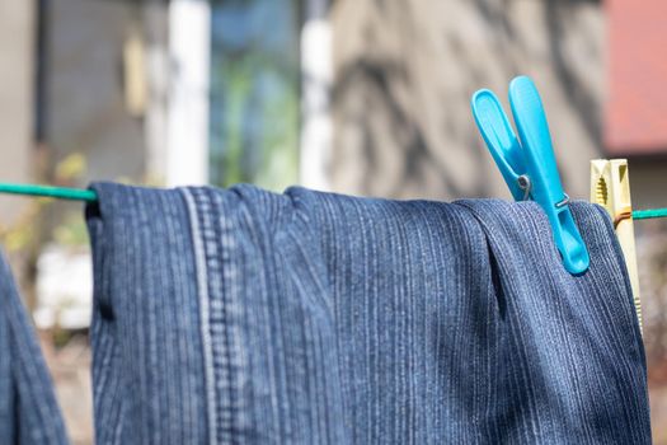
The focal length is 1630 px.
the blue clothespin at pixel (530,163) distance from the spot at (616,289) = 5.7 centimetres.
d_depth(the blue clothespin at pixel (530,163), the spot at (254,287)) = 9.3 centimetres.
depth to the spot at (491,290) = 57.3 centimetres.
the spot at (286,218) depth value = 54.5 centimetres.
